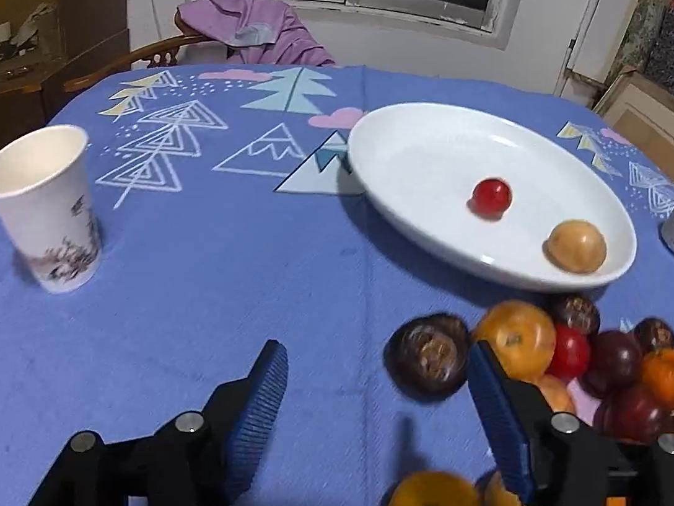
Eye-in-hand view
Of the white plate and the purple cloth at (263, 28), the one farther from the camera is the purple cloth.
Measured in 3D, the distance from the purple cloth at (263, 28) to the paper cup at (67, 252) is 909 millimetres.
To fit around the red cherry tomato at (490, 196), the fingers should spread 31 millimetres.
From the look of it, the red cherry tomato at (490, 196) is 277 millimetres from the camera.
